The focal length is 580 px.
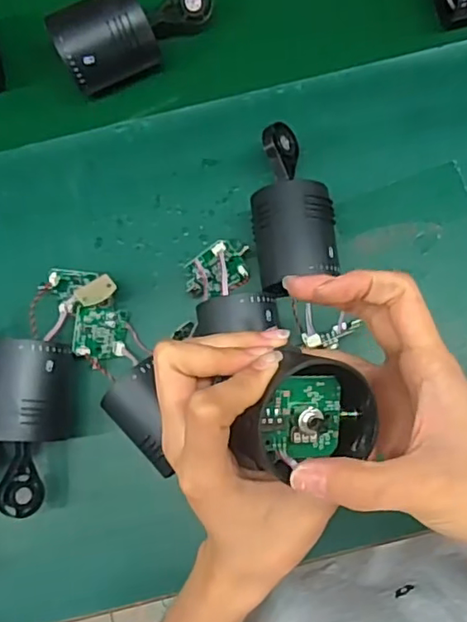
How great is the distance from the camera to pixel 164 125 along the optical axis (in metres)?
0.463

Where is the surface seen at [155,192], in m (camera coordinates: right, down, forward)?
(-0.056, -0.087, 0.455)

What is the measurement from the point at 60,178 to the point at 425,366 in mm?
332

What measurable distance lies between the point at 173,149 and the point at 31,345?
181 millimetres

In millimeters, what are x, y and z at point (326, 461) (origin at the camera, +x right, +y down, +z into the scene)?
(37, 58, 218)

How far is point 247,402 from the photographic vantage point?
21.9 cm

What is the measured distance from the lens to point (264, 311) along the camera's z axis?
1.244ft

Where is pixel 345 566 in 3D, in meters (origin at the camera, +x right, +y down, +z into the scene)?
(0.087, 0.197, 0.425)

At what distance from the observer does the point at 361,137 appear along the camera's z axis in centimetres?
44.5

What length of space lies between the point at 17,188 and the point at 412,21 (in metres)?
0.348

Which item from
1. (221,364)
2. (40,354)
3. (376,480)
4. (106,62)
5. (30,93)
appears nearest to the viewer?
(376,480)

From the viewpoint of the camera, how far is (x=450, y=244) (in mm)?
418

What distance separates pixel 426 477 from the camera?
0.210 m

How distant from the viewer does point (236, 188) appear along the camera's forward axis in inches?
17.69

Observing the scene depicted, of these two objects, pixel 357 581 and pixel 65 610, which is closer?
pixel 357 581

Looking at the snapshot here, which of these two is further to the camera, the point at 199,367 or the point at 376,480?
the point at 199,367

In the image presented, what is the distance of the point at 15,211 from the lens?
464 mm

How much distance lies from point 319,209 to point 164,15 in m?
0.197

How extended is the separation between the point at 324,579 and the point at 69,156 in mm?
367

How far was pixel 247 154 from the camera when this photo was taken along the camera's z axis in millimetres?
450

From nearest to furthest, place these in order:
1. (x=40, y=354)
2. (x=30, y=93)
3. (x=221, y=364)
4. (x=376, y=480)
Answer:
1. (x=376, y=480)
2. (x=221, y=364)
3. (x=40, y=354)
4. (x=30, y=93)

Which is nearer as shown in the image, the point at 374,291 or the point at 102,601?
the point at 374,291

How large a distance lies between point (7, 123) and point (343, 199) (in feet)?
1.151
